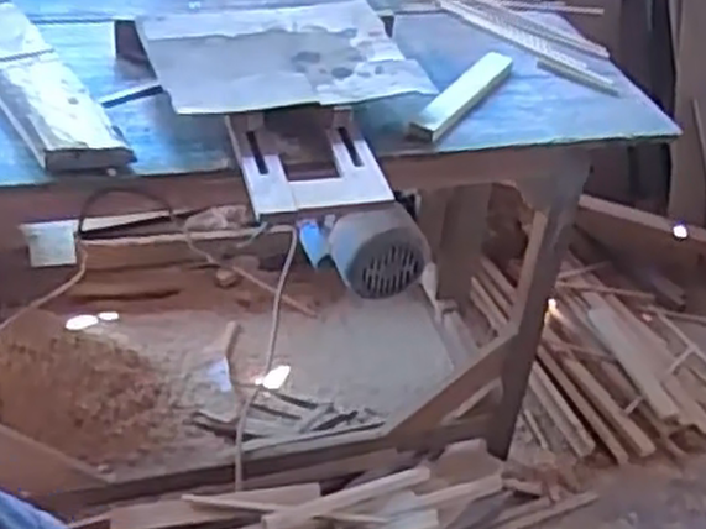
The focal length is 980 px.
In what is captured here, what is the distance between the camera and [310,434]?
1.916m

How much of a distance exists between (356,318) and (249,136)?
916 millimetres

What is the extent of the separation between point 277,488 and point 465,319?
0.639 metres

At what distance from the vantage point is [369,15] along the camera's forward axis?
5.096ft

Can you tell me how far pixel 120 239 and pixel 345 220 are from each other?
22.65 inches

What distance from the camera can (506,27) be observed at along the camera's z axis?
177.8 centimetres

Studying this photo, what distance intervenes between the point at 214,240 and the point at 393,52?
0.816m

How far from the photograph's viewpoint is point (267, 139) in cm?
136.3

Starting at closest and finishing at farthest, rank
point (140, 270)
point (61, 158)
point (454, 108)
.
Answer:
point (61, 158), point (454, 108), point (140, 270)

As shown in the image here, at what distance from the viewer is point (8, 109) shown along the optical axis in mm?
1342

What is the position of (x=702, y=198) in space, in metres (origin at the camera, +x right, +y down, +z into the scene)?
(0.880, -0.167, 2.448)

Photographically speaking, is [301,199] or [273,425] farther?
[273,425]

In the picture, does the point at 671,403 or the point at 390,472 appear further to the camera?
the point at 671,403

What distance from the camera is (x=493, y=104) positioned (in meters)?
1.480

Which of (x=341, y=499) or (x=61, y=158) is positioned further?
(x=341, y=499)

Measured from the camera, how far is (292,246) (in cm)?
209.7

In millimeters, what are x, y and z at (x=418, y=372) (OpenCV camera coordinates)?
(142, 233, 2132)

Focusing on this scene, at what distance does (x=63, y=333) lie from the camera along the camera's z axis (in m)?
1.877

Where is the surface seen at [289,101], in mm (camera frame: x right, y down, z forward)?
(-89, -230, 1369)

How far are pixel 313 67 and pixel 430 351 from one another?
881mm

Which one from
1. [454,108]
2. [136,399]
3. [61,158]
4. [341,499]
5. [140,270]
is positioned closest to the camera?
[61,158]

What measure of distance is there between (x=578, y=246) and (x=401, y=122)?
105.3 centimetres

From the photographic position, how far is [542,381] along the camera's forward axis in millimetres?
2006
